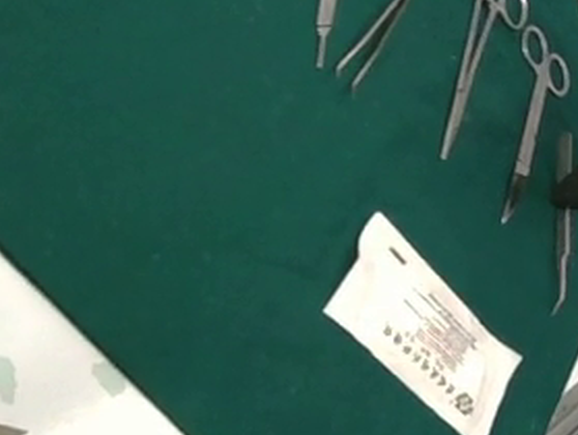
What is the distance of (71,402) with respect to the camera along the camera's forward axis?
0.282 metres

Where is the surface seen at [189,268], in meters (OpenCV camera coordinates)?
(-0.038, 0.020, 0.320)

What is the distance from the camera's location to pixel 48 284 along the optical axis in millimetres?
284

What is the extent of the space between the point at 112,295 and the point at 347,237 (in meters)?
0.121

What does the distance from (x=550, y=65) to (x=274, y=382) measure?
299 millimetres

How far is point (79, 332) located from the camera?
0.289 m

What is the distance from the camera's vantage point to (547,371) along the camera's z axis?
1.514 ft

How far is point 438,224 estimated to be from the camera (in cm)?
41.9

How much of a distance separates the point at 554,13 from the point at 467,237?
0.617 feet

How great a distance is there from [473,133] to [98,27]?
220 millimetres

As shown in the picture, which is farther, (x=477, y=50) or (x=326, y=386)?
(x=477, y=50)

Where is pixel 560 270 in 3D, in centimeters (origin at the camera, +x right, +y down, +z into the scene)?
(16.7, 3.2, 48.3)

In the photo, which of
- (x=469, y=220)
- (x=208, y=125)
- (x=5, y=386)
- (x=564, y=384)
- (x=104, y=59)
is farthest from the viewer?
(x=564, y=384)

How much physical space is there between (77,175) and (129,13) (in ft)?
0.226

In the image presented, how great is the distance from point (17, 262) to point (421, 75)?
0.237 meters

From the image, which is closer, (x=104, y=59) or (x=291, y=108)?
(x=104, y=59)

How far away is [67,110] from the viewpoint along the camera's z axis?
30.2 centimetres

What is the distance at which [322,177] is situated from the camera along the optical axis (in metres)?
0.374

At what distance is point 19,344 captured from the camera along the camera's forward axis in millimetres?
275

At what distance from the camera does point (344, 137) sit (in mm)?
387

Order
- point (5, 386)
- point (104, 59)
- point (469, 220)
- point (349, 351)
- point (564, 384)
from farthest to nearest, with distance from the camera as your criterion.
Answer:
point (564, 384)
point (469, 220)
point (349, 351)
point (104, 59)
point (5, 386)

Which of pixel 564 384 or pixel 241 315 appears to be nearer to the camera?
pixel 241 315

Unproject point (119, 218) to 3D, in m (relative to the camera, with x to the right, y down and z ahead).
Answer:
(-0.061, 0.001, 0.305)
